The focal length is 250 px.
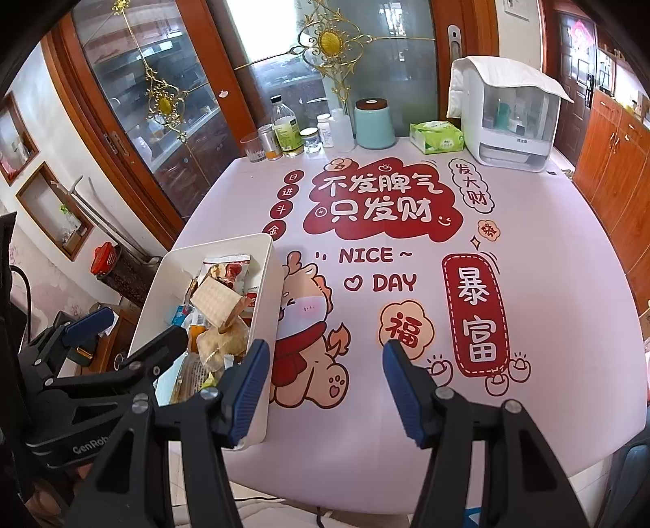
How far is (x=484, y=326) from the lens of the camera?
31.1 centimetres

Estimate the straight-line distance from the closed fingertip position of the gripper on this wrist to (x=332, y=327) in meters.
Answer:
0.24

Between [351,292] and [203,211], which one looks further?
[203,211]

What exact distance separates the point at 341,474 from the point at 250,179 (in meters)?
0.73

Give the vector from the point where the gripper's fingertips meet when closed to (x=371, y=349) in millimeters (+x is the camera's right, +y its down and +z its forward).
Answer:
(63, 61, 205)

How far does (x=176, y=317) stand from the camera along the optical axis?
1.343 feet

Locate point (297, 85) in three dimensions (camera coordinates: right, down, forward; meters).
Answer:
(-0.085, -0.590, 0.585)

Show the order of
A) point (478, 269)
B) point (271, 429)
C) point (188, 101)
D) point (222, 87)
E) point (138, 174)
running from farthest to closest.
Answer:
point (138, 174)
point (188, 101)
point (222, 87)
point (478, 269)
point (271, 429)

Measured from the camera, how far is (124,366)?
0.288 ft

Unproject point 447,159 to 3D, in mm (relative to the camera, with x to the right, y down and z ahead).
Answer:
(324, -323, 552)

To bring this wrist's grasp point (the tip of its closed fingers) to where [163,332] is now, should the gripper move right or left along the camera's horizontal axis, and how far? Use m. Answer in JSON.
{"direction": "left", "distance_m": 0.096}

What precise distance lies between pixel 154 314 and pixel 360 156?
0.62 meters

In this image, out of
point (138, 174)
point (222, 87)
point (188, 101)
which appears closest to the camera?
point (222, 87)

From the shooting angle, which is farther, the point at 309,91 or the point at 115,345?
the point at 115,345

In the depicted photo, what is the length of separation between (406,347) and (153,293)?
1.448 feet

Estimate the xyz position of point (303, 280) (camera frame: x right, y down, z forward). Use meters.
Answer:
(-0.038, 0.002, 0.425)

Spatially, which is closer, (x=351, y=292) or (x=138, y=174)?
(x=351, y=292)

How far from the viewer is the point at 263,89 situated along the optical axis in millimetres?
597

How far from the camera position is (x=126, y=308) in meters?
1.17

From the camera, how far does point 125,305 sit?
1232mm

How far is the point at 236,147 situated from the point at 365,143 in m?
0.49

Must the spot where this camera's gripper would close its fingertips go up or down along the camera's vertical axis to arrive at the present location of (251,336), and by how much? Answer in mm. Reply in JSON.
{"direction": "down", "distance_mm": 32}

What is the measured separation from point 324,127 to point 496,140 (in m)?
0.47

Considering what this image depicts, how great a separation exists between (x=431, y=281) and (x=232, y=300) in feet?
0.99

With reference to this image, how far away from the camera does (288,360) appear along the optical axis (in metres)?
0.35

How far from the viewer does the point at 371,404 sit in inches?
11.47

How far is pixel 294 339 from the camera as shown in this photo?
0.37 m
